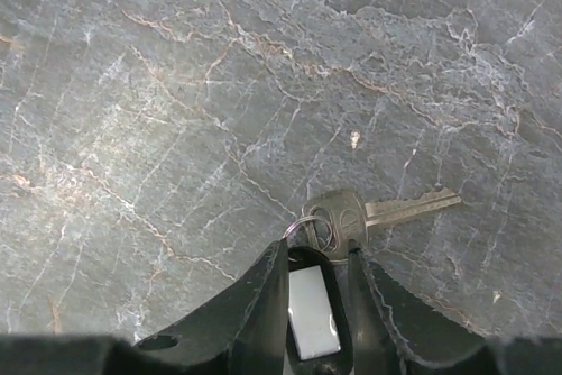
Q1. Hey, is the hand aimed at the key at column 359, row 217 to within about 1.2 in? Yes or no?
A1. Yes.

